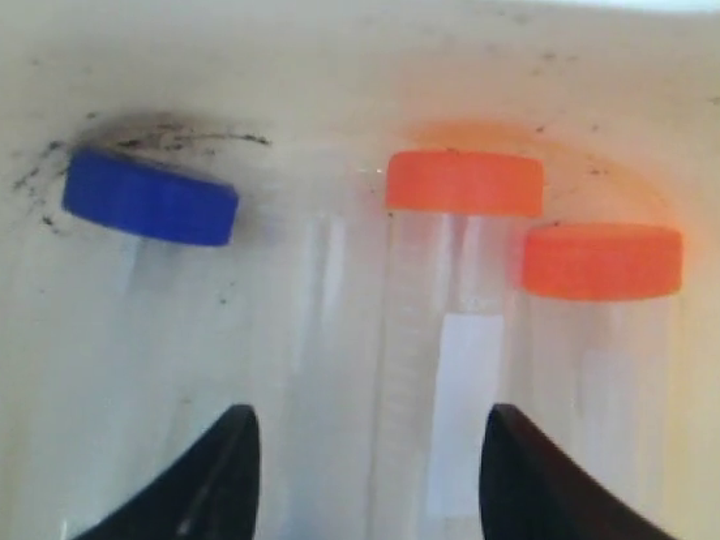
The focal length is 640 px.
- L/R offset from the gripper to the orange-capped tube at (433,451) (inches): 0.6 right
- tool tip to the white label at (459,408) along axis (inches): 1.5
- the orange-capped tube at (433,451) approach depth from the fingertips (inches): 1.4
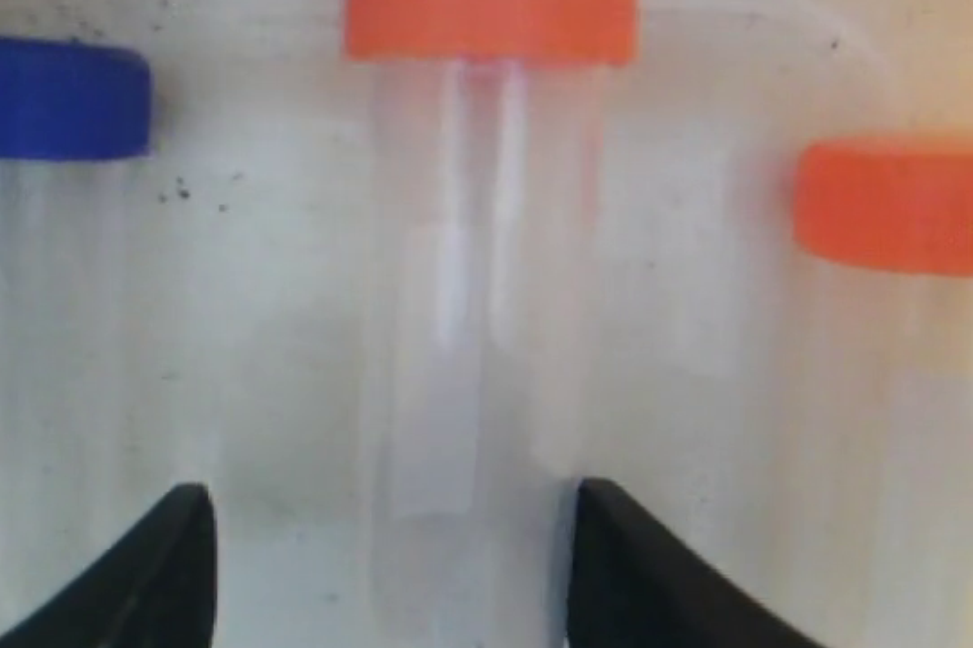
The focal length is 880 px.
- L/R offset from the gripper to the orange-red cap at (884,203) (inches): 2.3 right
